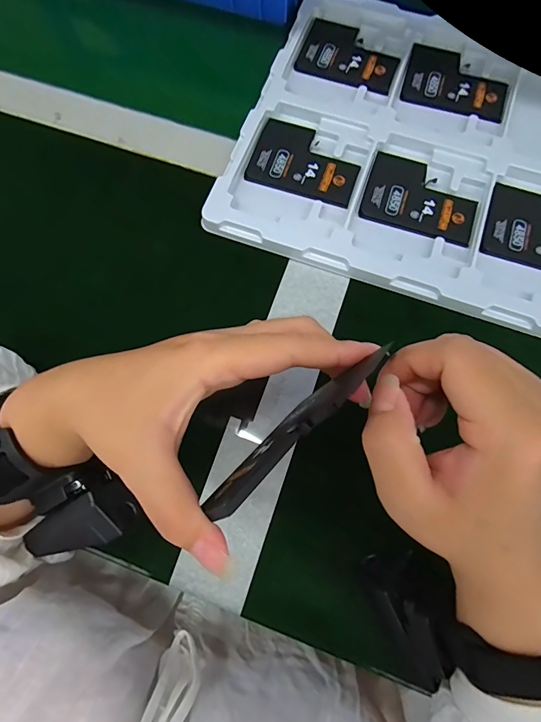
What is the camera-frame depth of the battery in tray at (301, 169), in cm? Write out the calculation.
Opposite edges: (254, 148), (357, 177)
Actual size parallel to the image plane ≈ 9.3 cm
Size in pixels = √((357 - 254)² + (177 - 148)²) = 107 px
Focal length ≈ 390 px
Distance = focal length × actual size / size in pixels = 390 × 9.3 / 107 = 33.9 cm
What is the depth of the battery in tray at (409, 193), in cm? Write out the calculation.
Opposite edges: (366, 183), (475, 213)
Actual size parallel to the image plane ≈ 9.5 cm
Size in pixels = √((475 - 366)² + (213 - 183)²) = 113 px
Distance = focal length × actual size / size in pixels = 390 × 9.5 / 113 = 32.8 cm
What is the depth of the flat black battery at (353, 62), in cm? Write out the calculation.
Opposite edges: (302, 44), (396, 70)
Actual size parallel to the image plane ≈ 9.4 cm
Size in pixels = √((396 - 302)² + (70 - 44)²) = 98 px
Distance = focal length × actual size / size in pixels = 390 × 9.4 / 98 = 37.4 cm
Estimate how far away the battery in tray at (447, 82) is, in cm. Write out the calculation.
Opposite edges: (405, 72), (507, 96)
Actual size parallel to the image plane ≈ 9.7 cm
Size in pixels = √((507 - 405)² + (96 - 72)²) = 105 px
Distance = focal length × actual size / size in pixels = 390 × 9.7 / 105 = 36.0 cm
